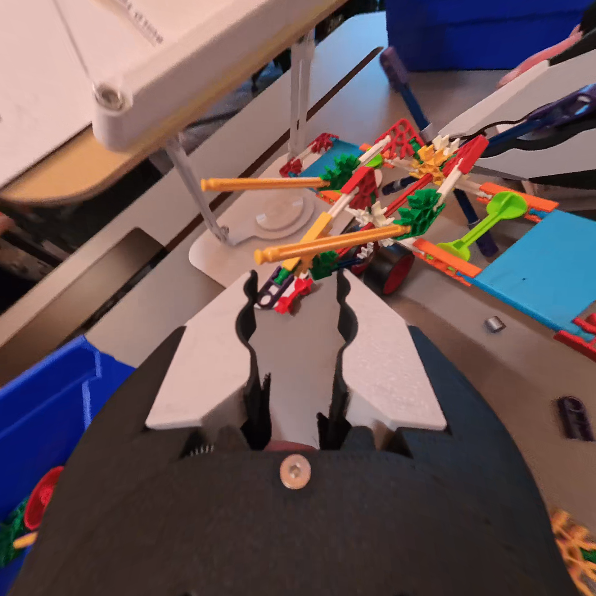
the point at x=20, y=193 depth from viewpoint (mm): 123
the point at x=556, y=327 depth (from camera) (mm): 103
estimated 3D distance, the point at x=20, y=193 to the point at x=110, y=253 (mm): 297
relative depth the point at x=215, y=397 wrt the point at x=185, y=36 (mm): -59
